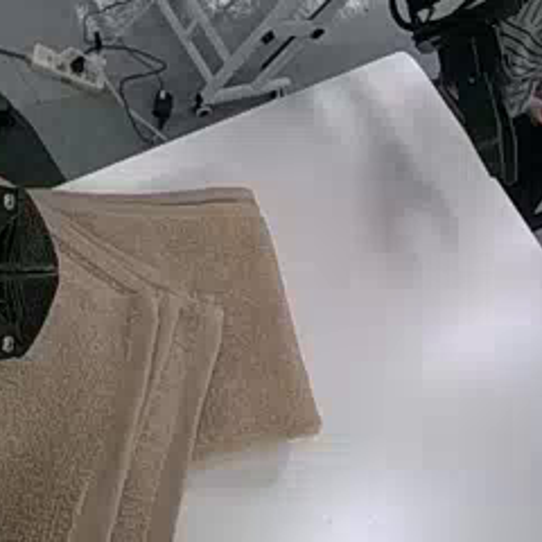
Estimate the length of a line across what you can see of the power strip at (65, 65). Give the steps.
Real size ≈ 19.6 cm
Endpoints: (33, 56), (105, 76)
Size in the image = √((105 - 33)² + (76 - 56)²) = 75 px
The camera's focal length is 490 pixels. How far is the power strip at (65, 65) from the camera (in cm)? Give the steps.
Distance from the camera = focal length · real size / size in the image = 490 · 19.6 / 75 = 128.1 cm
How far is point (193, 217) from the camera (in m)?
0.340
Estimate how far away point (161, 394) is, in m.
0.289
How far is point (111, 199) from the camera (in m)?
0.313
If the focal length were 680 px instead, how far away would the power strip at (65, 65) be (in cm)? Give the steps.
Distance from the camera = focal length · real size / size in the image = 680 · 19.6 / 75 = 177.7 cm
